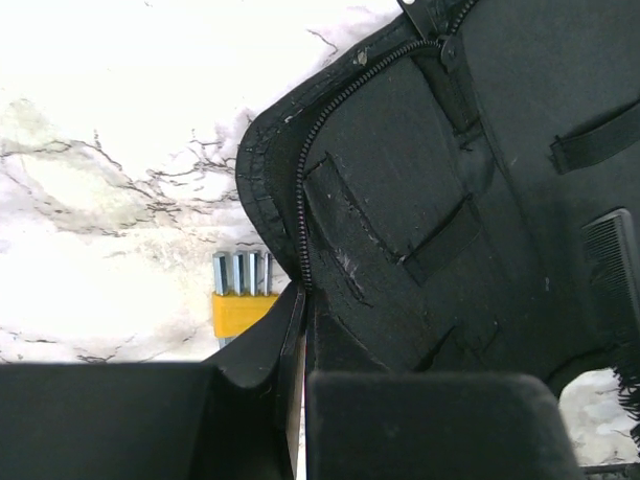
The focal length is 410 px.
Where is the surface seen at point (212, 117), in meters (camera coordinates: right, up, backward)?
(-0.046, 0.053, -0.178)

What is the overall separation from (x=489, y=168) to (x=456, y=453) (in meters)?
0.17

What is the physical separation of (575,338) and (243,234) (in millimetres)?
185

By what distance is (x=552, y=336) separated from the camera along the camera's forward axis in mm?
216

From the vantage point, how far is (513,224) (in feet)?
0.63

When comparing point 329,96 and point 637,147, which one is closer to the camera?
point 329,96

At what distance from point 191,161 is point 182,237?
3.6 cm

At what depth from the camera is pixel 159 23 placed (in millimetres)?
164

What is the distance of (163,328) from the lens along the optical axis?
0.21 meters

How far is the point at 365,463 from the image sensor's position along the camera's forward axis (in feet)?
0.10

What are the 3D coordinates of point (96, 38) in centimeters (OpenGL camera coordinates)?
(-8.9, 8.1, -16.4)

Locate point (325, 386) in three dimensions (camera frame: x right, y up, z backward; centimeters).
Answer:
(0.0, -1.2, -3.3)

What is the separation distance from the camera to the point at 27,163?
0.581 feet

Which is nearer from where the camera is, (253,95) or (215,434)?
(215,434)

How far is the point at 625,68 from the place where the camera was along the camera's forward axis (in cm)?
17.7

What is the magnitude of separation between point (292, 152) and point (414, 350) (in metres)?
0.11

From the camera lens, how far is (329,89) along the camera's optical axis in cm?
16.6

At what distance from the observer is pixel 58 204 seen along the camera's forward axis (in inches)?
7.24

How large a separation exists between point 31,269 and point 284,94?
0.14m

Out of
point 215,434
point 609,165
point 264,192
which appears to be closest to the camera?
point 215,434

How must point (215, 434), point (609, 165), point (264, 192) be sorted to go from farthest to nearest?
point (609, 165)
point (264, 192)
point (215, 434)

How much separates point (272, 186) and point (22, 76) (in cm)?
11.2
